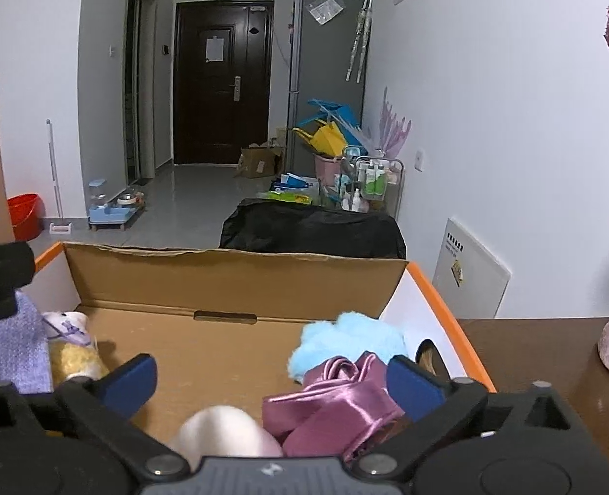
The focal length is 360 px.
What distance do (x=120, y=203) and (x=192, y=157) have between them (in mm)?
2013

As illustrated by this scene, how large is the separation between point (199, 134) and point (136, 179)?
1.221 m

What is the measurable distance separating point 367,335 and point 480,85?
1089 mm

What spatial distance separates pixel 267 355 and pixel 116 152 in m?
3.077

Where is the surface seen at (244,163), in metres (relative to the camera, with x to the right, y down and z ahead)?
(-0.643, -0.914, 3.834)

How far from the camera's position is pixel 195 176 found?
12.472ft

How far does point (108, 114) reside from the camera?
2496mm

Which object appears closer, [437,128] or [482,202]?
[482,202]

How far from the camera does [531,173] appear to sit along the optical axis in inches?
30.91

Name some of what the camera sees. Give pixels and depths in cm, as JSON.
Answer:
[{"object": "box", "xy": [233, 274], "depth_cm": 30.8}, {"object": "tabletop", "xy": [564, 360], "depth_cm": 29.8}]

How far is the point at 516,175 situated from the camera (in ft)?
2.795

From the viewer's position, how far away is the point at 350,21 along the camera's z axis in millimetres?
2305

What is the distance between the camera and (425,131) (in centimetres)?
146.8

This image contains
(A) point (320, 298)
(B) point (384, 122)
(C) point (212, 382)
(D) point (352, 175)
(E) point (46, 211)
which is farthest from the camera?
(E) point (46, 211)

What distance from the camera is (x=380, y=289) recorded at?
0.320 meters

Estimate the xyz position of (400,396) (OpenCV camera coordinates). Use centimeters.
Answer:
(3.5, 5.2, 11.9)

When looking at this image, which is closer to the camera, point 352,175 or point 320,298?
point 320,298

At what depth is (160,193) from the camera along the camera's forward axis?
125.54 inches
